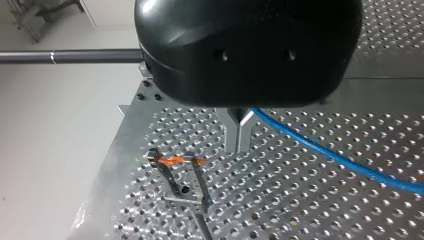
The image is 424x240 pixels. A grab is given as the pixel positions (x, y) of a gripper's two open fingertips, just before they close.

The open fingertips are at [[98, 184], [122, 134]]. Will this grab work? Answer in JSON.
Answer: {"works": false, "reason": "misses"}

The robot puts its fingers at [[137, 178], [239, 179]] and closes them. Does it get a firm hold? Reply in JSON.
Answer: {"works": true}

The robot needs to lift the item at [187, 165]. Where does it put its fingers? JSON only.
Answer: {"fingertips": [[137, 174], [238, 192]]}

